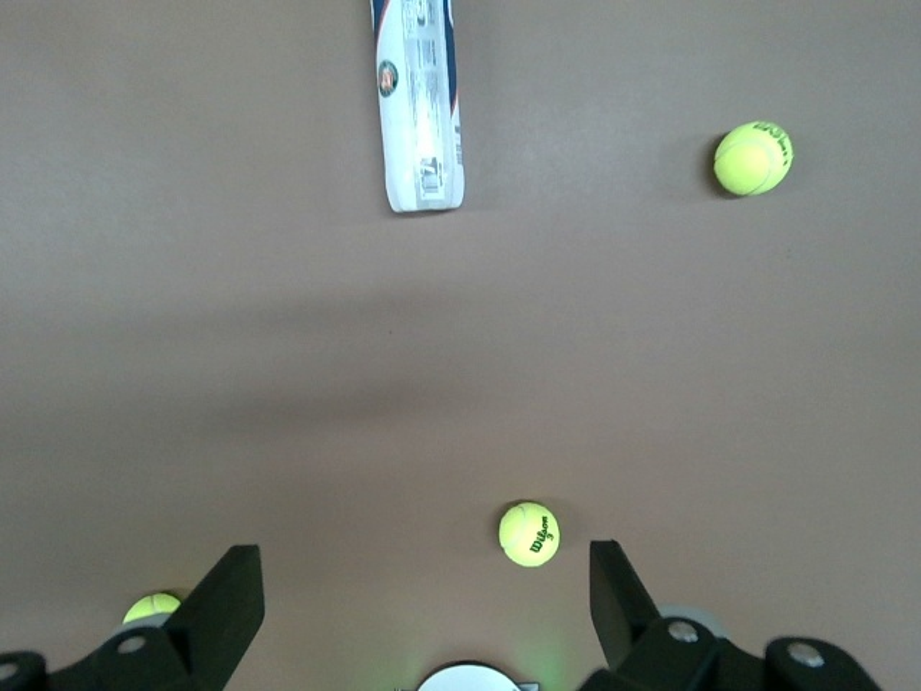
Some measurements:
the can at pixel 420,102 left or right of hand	left
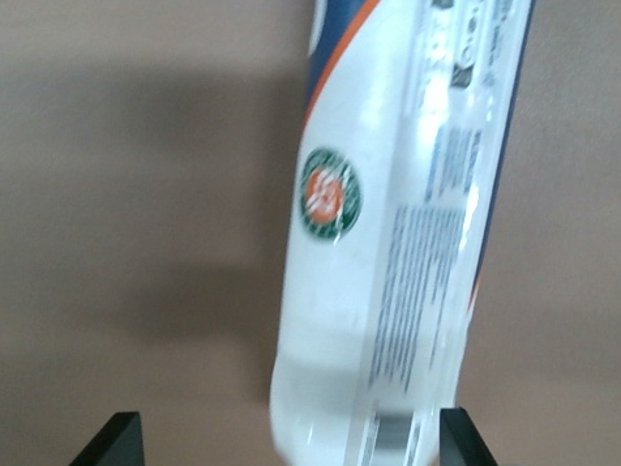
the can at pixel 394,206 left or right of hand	right
